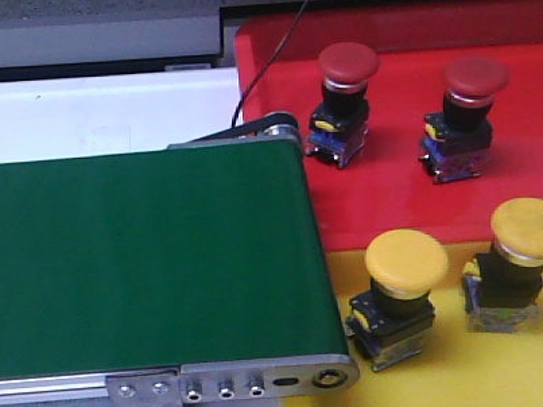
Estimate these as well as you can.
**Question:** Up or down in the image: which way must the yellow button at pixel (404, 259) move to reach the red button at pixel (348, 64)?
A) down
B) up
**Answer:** B

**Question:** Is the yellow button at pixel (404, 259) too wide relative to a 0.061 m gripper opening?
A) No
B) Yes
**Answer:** A

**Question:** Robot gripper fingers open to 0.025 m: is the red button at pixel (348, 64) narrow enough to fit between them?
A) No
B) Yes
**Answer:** A

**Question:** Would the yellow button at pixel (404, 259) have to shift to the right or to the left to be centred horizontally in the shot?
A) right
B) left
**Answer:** B

